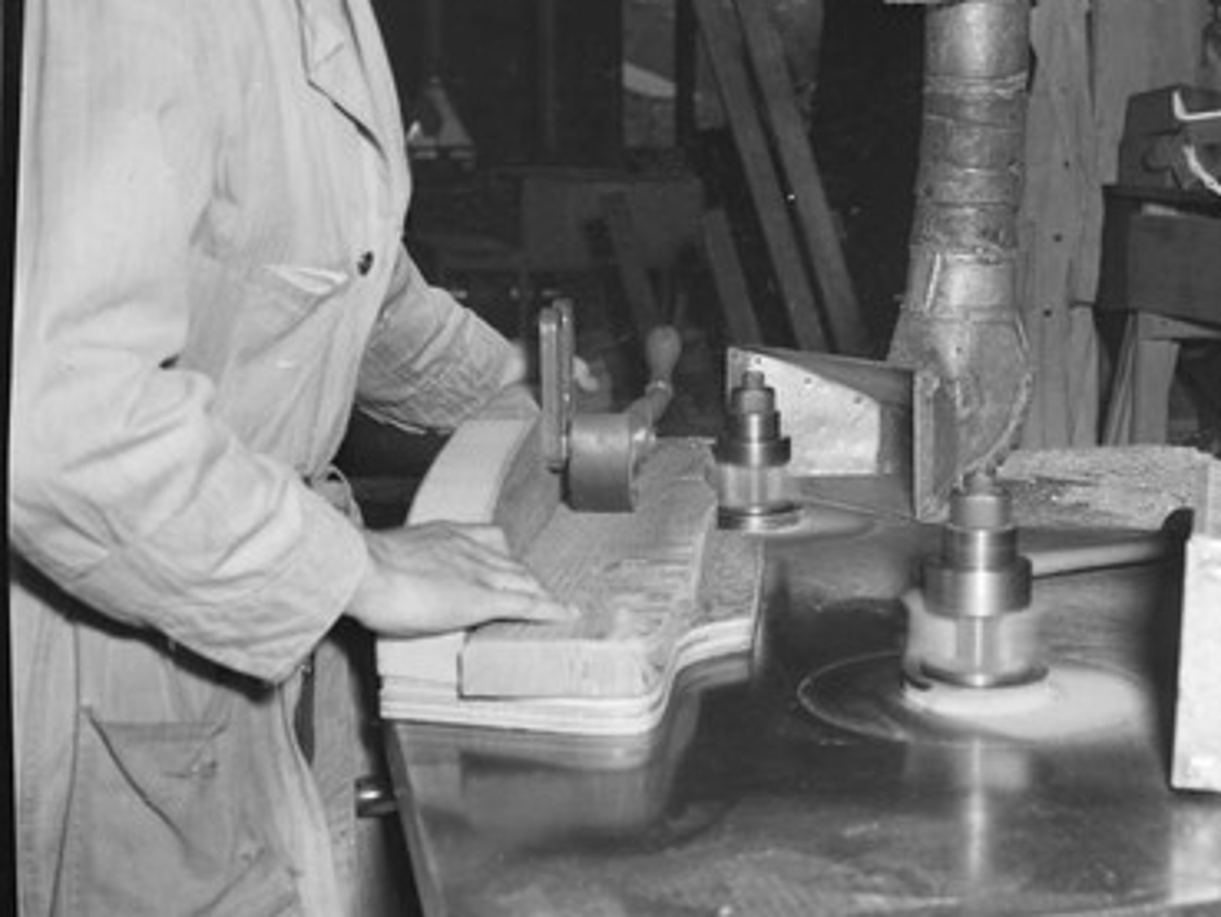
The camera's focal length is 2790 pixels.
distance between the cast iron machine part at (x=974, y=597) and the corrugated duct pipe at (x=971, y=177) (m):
1.3
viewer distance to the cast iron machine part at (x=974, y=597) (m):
2.8
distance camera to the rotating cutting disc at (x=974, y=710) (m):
2.8
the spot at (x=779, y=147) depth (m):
5.7
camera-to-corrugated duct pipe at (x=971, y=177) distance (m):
4.0
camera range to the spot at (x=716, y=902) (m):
2.4
